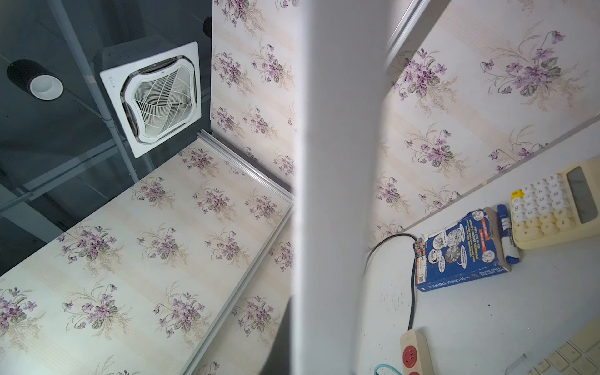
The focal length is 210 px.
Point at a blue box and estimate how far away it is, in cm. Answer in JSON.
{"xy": [459, 254], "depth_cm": 44.9}
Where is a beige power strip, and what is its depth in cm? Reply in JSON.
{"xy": [411, 356], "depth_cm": 40.9}
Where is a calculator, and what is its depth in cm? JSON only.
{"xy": [536, 203], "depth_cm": 36.8}
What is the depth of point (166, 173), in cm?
87.3
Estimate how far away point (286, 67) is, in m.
0.70
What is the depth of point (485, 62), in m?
0.46
